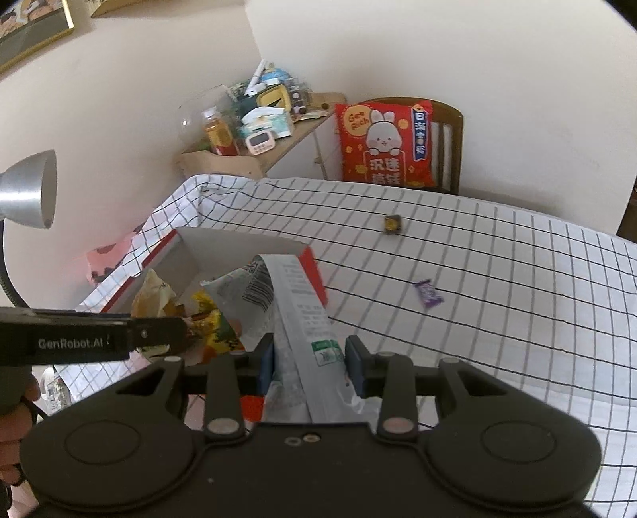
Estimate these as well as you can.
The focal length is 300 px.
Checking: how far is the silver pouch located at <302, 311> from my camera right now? The silver pouch located at <302, 311> sits about 13.0 cm away.
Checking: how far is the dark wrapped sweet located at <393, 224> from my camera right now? The dark wrapped sweet located at <393, 224> sits about 47.5 cm away.
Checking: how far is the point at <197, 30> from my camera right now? The point at <197, 30> sits about 73.3 cm away.
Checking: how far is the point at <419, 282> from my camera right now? The point at <419, 282> sits about 40.9 cm away.
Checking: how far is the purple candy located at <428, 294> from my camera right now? The purple candy located at <428, 294> sits about 39.4 cm away.
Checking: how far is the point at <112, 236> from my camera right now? The point at <112, 236> sits about 73.2 cm away.
